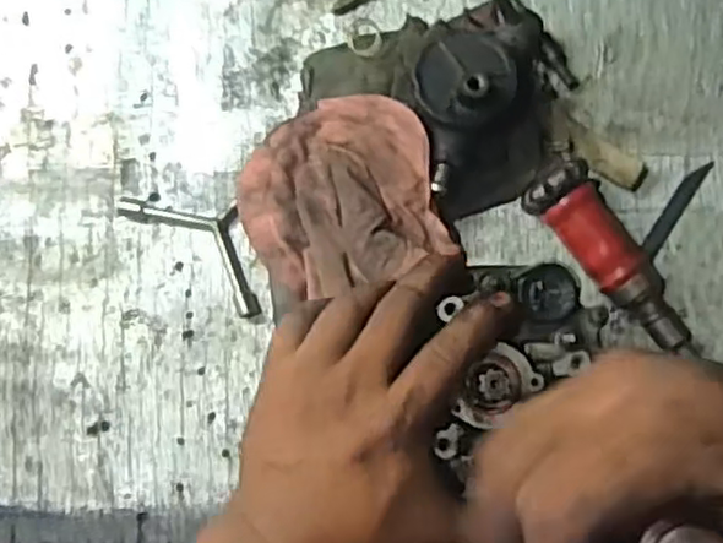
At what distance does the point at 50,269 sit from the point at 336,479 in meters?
0.332

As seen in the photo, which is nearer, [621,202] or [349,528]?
[349,528]

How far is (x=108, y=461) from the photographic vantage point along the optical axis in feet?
1.999

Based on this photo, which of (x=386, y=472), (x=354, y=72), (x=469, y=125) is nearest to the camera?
(x=386, y=472)

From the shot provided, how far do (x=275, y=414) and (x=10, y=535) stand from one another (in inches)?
12.15

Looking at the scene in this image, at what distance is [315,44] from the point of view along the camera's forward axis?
0.635 metres

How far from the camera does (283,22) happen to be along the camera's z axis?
63.9cm

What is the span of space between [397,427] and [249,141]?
0.997ft

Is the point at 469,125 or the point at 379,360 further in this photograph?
the point at 469,125

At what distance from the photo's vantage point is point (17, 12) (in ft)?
2.176

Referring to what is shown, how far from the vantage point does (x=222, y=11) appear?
2.119 ft

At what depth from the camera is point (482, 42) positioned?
0.563m

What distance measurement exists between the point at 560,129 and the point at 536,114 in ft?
0.072

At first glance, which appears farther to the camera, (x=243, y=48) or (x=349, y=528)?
(x=243, y=48)

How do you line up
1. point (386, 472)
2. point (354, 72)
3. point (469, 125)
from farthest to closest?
point (354, 72), point (469, 125), point (386, 472)

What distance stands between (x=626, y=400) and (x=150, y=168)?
485 mm

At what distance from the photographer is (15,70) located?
657 mm

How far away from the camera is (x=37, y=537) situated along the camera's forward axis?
1.987ft

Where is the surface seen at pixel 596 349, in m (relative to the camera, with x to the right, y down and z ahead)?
(0.120, 0.040, 0.437)

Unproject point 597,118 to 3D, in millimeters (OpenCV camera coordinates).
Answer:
(168, -109, 608)

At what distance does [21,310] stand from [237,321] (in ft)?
0.543

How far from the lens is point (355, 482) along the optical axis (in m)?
0.404

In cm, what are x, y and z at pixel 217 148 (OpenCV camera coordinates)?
(-10.8, -9.2, 63.2)
